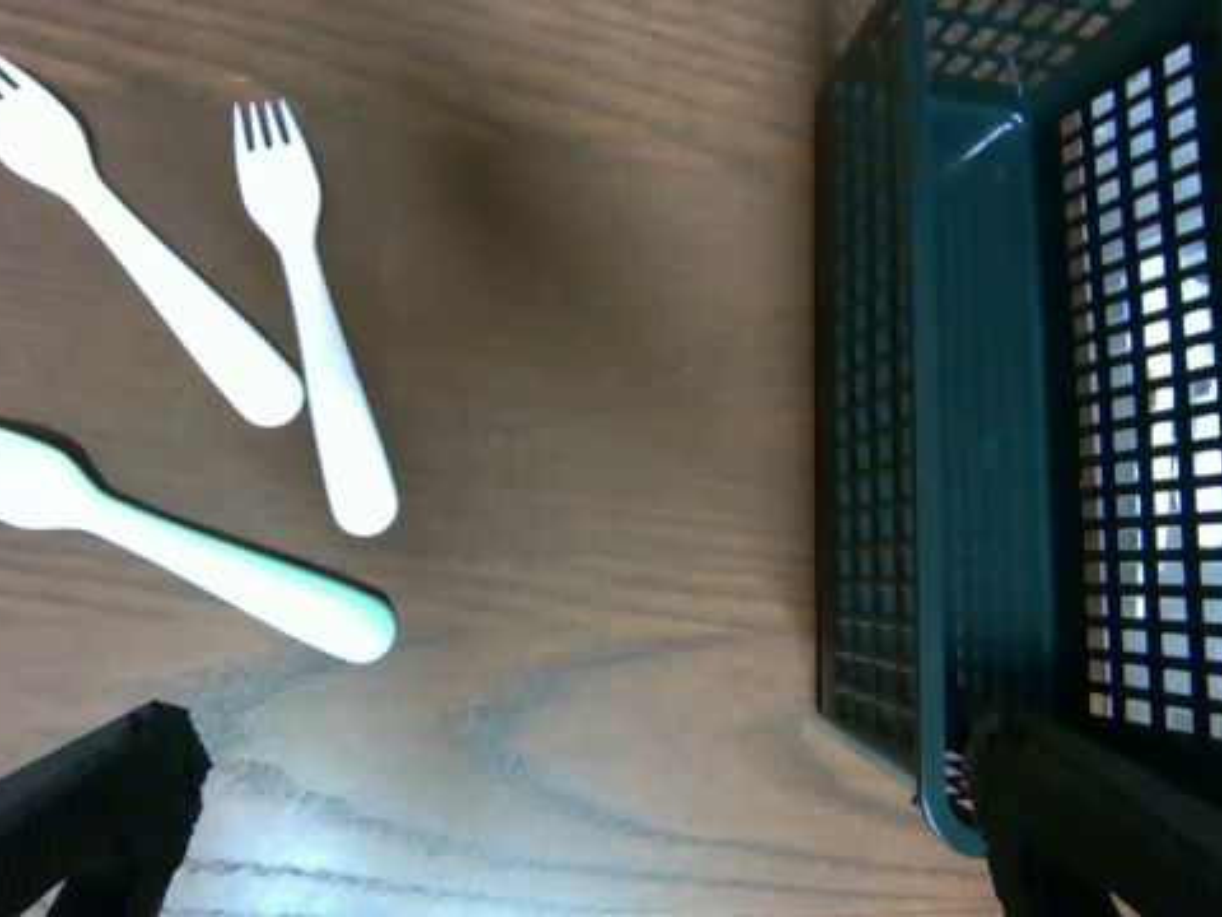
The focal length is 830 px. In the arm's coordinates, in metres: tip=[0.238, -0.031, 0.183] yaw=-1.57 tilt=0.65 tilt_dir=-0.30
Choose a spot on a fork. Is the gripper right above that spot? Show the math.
Fork: at (6, 472)
Going straight down, the gripper lands at: (449, 647)
Gap right in the image ~ -0.138 m
Gap up in the image ~ 0.053 m
Image right, in the arm's axes = (cos(yaw), sin(yaw)) = (cos(-1.57), sin(-1.57)) = (0.001, -1.000)
Image up, in the arm's axes = (-sin(yaw), cos(yaw)) = (1.000, 0.001)
Move = gap right * image right + gap up * image up = -0.138 * (0.001, -1.000) + 0.053 * (1.000, 0.001) = (0.053, 0.138) m
Goal = tip + move = (0.238, -0.031) + (0.053, 0.138) = (0.291, 0.107) m
Length of the move = sqrt(0.053**2 + 0.138**2) = 0.148 m
Lined up (within 0.02 m)? 0.148 >= 0.02, so no
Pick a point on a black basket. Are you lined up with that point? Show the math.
Black basket: at (1055, 569)
Going straight down, the gripper lands at: (449, 647)
Gap right in the image ~ 0.236 m
Gap up in the image ~ 0.029 m
Image right, in the arm's axes = (cos(yaw), sin(yaw)) = (cos(-1.57), sin(-1.57)) = (0.001, -1.000)
Image up, in the arm's axes = (-sin(yaw), cos(yaw)) = (1.000, 0.001)
Move = gap right * image right + gap up * image up = 0.236 * (0.001, -1.000) + 0.029 * (1.000, 0.001) = (0.029, -0.236) m
Goal = tip + move = (0.238, -0.031) + (0.029, -0.236) = (0.267, -0.267) m
Length of the move = sqrt(0.029**2 + (-0.236)**2) = 0.238 m
Lined up (within 0.02 m)? 0.238 >= 0.02, so no
